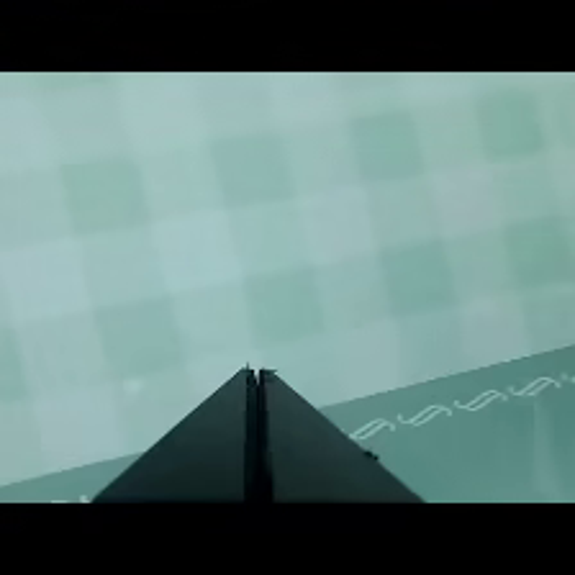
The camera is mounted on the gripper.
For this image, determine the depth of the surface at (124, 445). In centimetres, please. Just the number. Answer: 31.3
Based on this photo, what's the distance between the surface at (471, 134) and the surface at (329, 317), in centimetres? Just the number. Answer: 13.1
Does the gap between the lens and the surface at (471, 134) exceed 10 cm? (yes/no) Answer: Yes
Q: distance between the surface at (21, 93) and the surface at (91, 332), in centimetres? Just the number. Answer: 12.1
